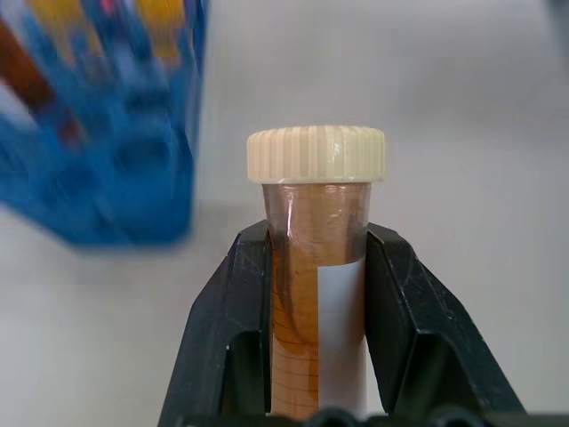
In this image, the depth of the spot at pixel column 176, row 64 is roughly 20.3 cm.
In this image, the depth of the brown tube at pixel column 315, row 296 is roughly 7.8 cm.
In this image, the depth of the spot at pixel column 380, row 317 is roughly 7.3 cm.
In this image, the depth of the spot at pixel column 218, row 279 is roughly 7.0 cm.
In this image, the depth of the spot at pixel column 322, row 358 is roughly 8.1 cm.
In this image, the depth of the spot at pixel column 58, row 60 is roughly 20.4 cm.
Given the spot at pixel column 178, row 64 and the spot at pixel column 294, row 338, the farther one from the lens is the spot at pixel column 178, row 64.
